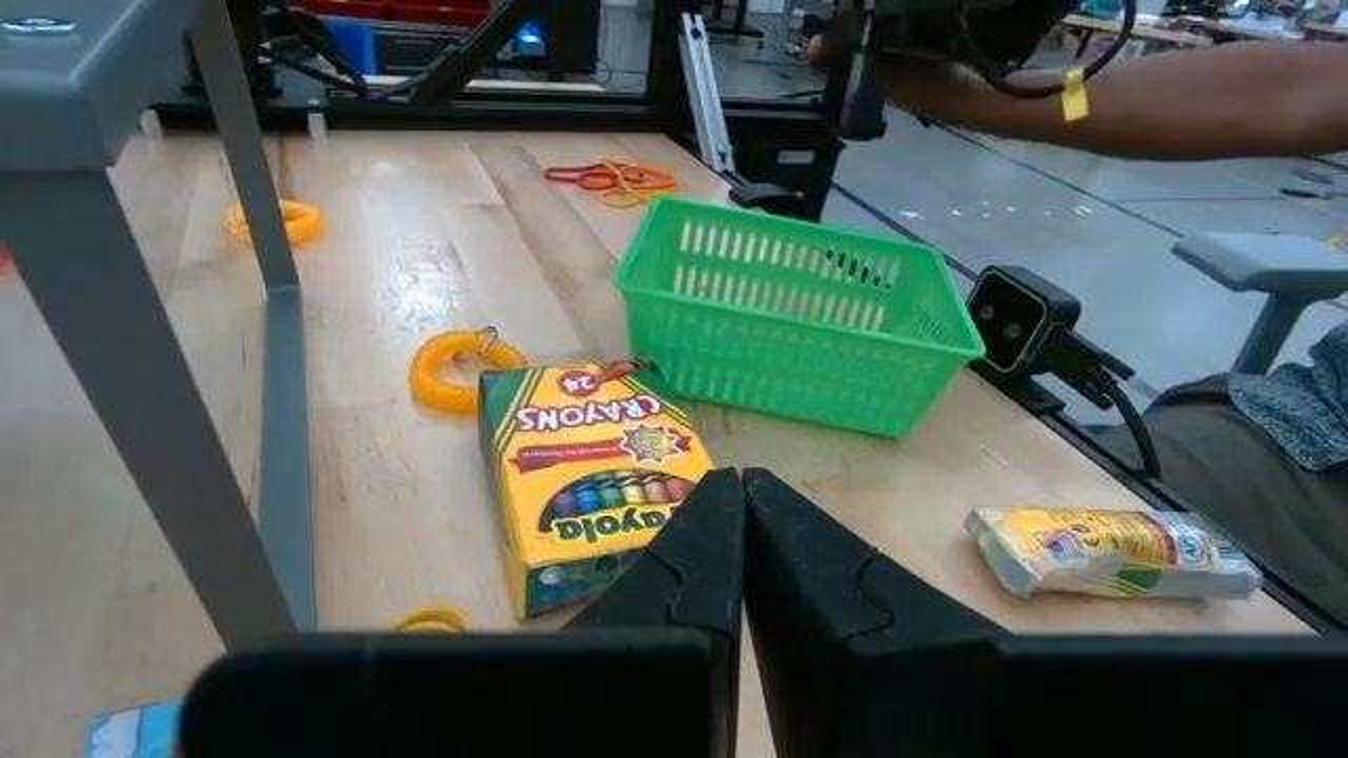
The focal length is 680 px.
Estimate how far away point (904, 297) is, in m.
0.364
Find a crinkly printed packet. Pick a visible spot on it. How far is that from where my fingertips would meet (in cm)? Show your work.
Where the fingertips would meet: pixel (743, 504), depth ≈ 11.0 cm
Crinkly printed packet: pixel (1106, 554), depth ≈ 24.0 cm
Ahead = object depth - fingertip depth = 24.0 - 11.0 = 13.0 cm
Right of the fingertips ≈ 14.1 cm
Down from the fingertips ≈ 4.1 cm
Distance = √(ahead² + right² + down²) = √(13.0² + 14.1² + 4.1²) = 19.6 cm
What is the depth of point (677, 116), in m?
0.661
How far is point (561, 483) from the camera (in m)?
0.221
